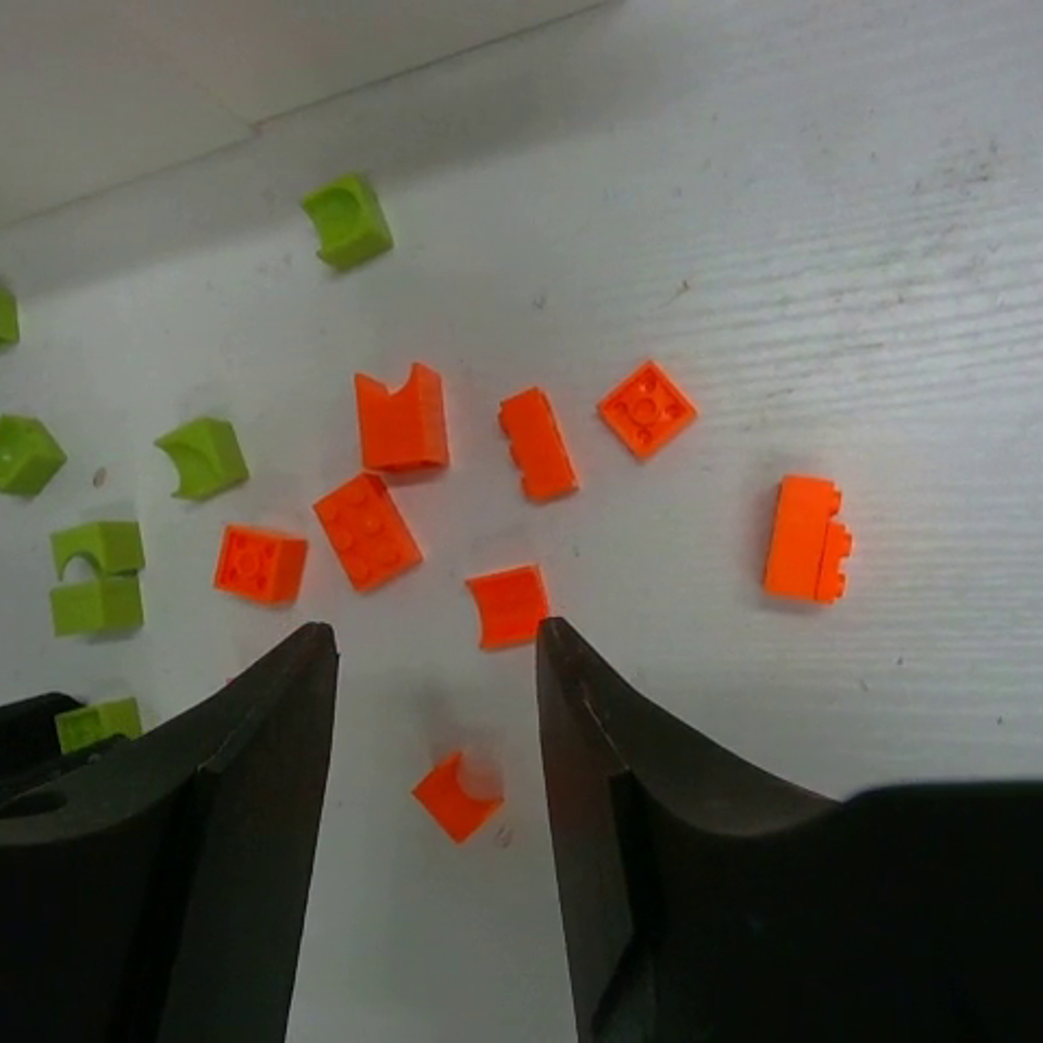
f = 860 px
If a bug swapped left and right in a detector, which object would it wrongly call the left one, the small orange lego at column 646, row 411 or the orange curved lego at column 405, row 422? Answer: the small orange lego
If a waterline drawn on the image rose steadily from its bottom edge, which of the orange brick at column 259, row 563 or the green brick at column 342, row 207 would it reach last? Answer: the green brick
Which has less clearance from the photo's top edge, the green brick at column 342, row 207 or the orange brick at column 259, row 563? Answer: the green brick
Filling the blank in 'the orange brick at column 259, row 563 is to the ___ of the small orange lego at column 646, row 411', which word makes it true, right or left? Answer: left
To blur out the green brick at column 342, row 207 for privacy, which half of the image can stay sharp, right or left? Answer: right
